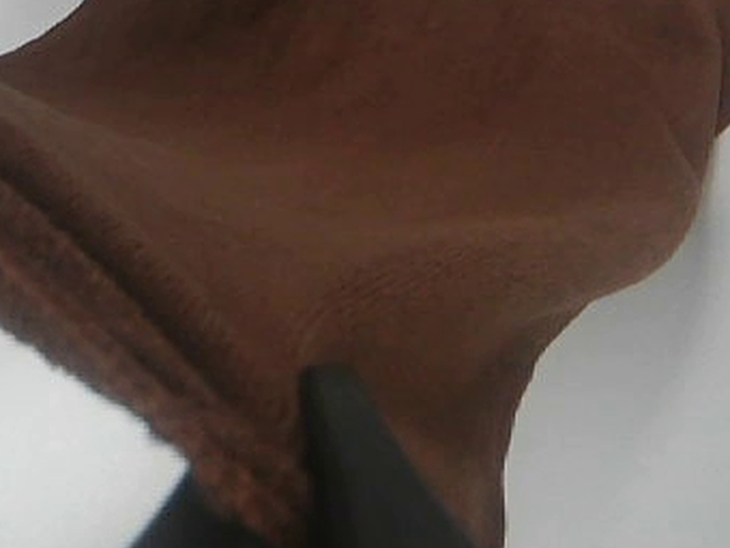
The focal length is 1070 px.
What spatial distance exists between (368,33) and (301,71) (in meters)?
0.036

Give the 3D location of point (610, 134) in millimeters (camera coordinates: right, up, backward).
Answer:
(107, 61, -476)

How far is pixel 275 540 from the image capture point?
89 millimetres

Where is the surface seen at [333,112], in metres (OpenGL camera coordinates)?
(-0.014, 0.074, -0.486)

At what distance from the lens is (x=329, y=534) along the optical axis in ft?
0.291

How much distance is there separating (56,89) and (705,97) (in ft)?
0.983

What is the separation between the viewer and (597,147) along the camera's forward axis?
18.63 inches

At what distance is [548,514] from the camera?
18.37 inches

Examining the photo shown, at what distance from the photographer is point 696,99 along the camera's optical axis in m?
0.485

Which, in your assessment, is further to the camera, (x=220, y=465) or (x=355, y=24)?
(x=355, y=24)

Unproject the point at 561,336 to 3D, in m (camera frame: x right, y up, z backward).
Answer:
(0.085, -0.026, -0.481)

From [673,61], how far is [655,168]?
0.053m

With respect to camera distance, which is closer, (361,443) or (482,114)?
(361,443)

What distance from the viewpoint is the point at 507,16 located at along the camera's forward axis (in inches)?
19.50

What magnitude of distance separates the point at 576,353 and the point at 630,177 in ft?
0.261

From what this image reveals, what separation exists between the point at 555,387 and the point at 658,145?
11.4 centimetres

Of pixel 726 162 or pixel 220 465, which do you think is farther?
pixel 726 162

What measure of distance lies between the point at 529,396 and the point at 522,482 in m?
0.036

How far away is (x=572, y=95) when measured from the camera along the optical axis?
48.2cm

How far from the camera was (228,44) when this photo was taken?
506 mm

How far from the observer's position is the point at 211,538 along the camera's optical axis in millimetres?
84
